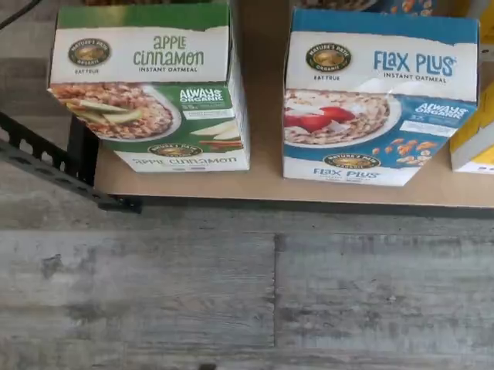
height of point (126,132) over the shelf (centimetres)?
Its height is 13.1 cm.
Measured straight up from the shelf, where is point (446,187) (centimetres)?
It's 0.0 cm up.
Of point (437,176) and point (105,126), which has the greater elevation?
Point (105,126) is higher.
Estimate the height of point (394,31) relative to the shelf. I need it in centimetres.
It's 20.1 cm up.
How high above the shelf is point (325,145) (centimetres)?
Its height is 11.5 cm.
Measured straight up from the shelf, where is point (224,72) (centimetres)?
Its height is 20.1 cm.
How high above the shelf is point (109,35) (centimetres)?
Its height is 20.0 cm.
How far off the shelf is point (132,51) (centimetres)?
It's 20.1 cm up.
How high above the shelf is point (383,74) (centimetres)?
It's 20.5 cm up.
